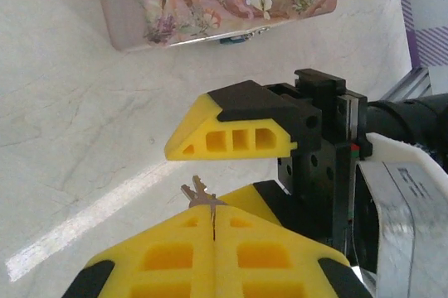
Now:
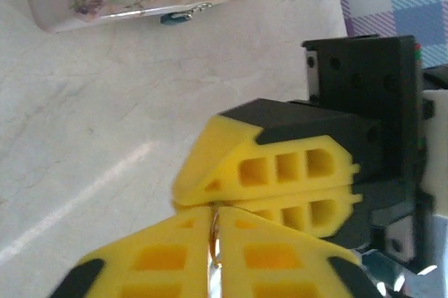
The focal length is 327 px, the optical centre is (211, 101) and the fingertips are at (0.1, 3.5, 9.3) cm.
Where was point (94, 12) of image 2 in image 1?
[165, 40]
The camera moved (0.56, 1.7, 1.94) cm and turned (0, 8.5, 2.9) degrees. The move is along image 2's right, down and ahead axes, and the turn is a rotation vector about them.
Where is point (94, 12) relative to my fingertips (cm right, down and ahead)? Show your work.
Same point in image 1: (165, 40)
Lens distortion: small
Without the rotation = (165, 40) rotated by (0, -8.5, -2.9) degrees = (111, 42)
Disparity in y = 42 - 12 = 30 px
Pixels from centre = 42 - 101 = -59 px
Depth = (focal length * move down - pixels from centre * move ahead) / disparity = (327 * 1.7 - (-59) * 1.94) / 30 = (555.9 - (-114.46)) / 30 = 670.36 / 30 = 22.3 cm
Right of the camera = (x - centre x) * depth / focal length = (94 - 211) * 22.3 / 327 = -8.0 cm
Down from the camera = (y - centre y) * depth / focal length = (12 - 101) * 22.3 / 327 = -6.1 cm
From the fingertips = (right, down, depth) - fingertips = (-8.0, -6.1, 22.3) - (0.1, 3.5, 9.3) = (-8.1, -9.6, 13.0) cm
If I closed now, would that point be between the fingertips? no
